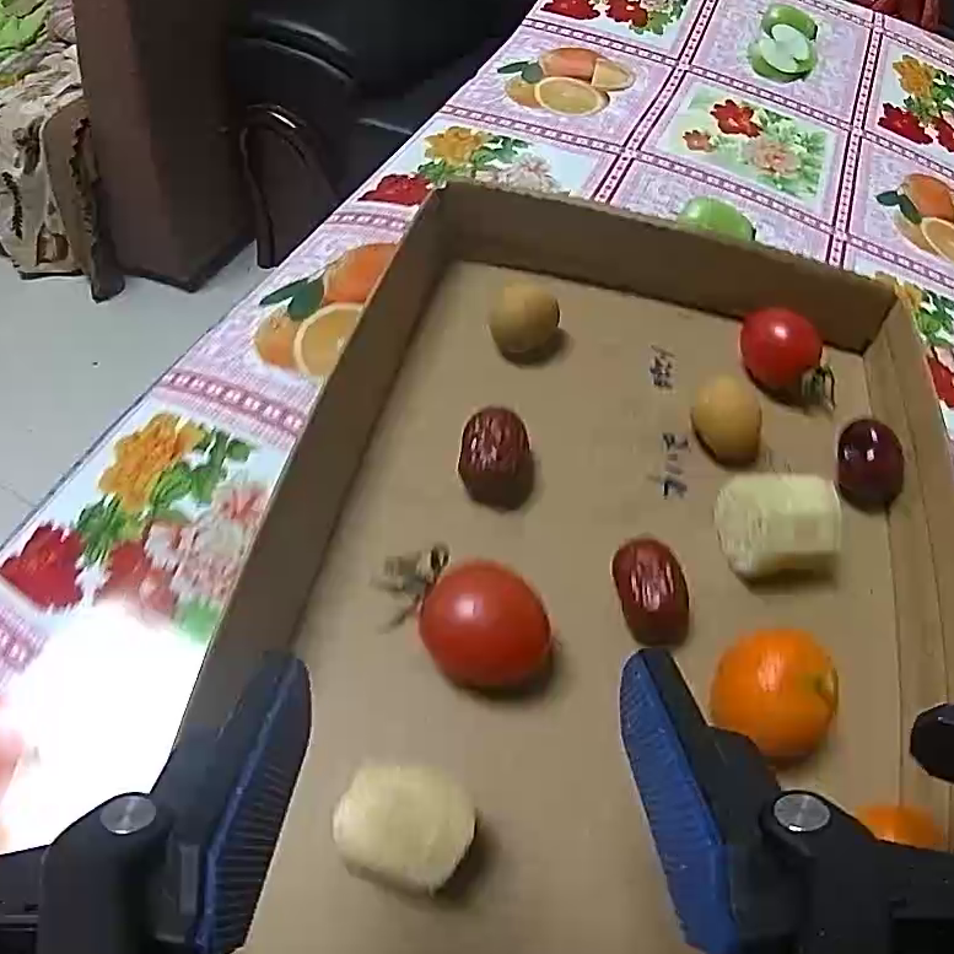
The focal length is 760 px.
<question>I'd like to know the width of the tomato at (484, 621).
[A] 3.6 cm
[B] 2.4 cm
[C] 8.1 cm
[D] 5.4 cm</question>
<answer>A</answer>
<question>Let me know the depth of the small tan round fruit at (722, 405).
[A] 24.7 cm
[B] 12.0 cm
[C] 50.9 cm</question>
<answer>A</answer>
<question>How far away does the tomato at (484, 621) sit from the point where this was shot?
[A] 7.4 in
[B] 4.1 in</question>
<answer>A</answer>
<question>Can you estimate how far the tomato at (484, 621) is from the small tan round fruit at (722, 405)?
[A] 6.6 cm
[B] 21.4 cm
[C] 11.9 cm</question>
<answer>C</answer>
